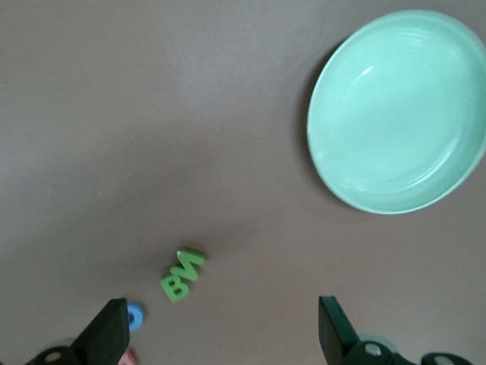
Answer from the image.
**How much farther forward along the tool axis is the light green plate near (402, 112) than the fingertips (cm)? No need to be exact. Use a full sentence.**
Measured along the approach axis, the fingertips are short of the light green plate near (402, 112) by 19 cm.

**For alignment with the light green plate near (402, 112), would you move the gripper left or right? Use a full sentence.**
The side of the gripper that the light green plate near (402, 112) is on is the right.

